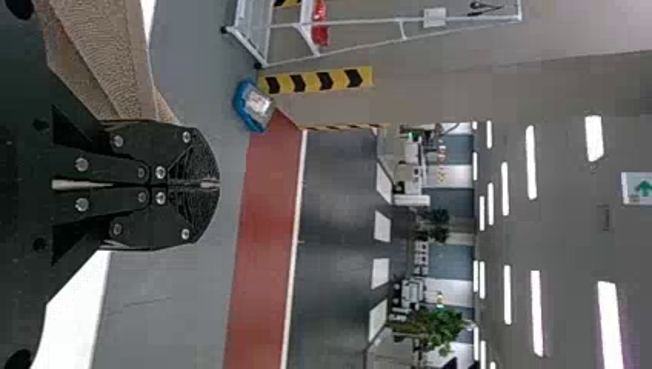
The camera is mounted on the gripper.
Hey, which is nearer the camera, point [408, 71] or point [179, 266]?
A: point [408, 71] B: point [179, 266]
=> B
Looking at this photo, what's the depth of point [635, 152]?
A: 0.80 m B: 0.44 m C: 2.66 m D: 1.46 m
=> C
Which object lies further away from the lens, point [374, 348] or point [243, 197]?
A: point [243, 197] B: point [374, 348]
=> B
